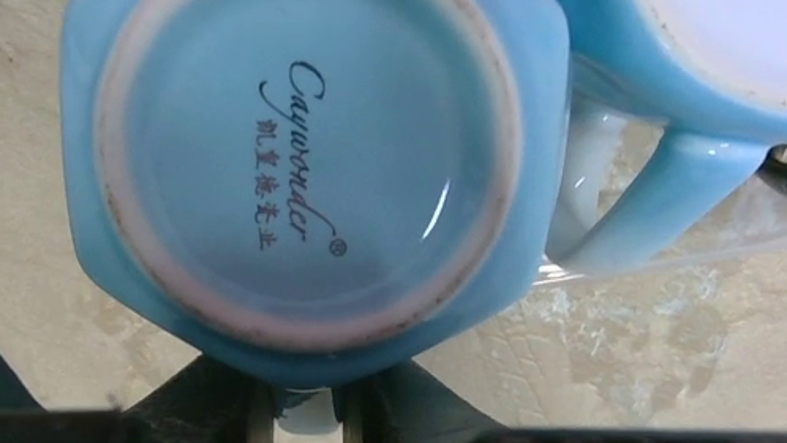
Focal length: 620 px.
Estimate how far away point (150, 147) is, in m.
0.071
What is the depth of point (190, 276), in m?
0.074
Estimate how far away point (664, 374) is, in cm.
20.7
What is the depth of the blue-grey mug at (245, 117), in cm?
7.1
